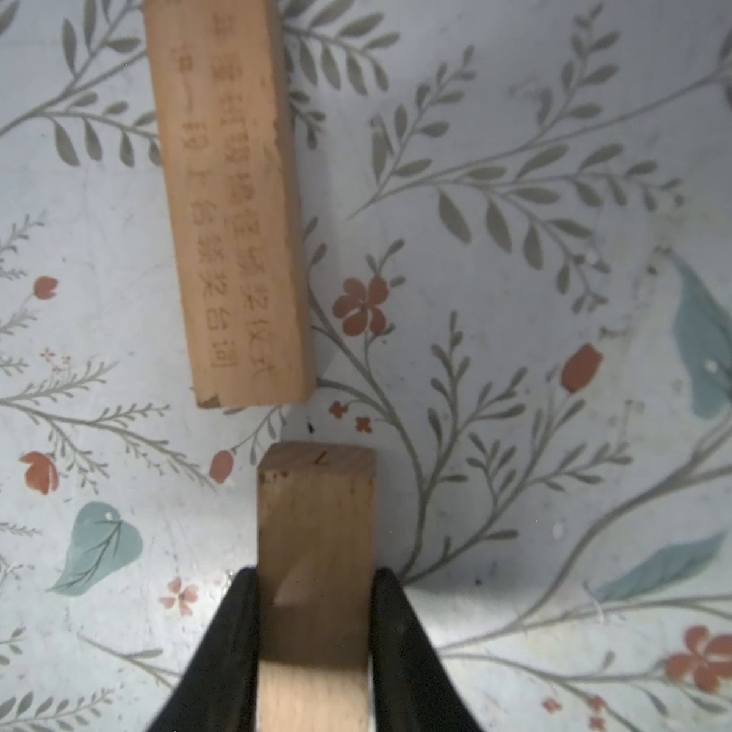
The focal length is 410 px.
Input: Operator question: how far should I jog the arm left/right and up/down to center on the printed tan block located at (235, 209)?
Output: left by 1.7 cm and up by 7.6 cm
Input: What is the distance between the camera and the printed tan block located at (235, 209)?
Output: 8.0 cm
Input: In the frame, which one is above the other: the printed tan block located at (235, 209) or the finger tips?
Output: the printed tan block located at (235, 209)
